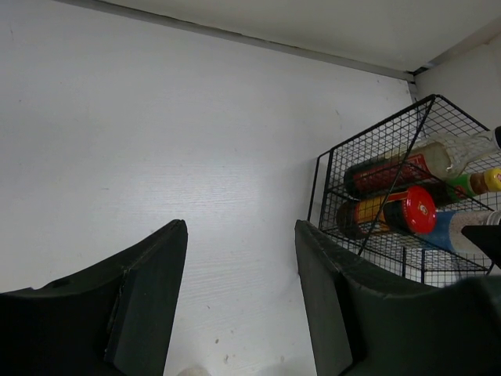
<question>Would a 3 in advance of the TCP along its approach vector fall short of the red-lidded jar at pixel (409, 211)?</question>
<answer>yes</answer>
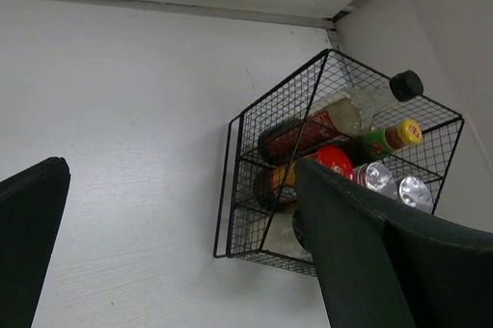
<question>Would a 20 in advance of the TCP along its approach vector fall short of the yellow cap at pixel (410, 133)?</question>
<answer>no</answer>
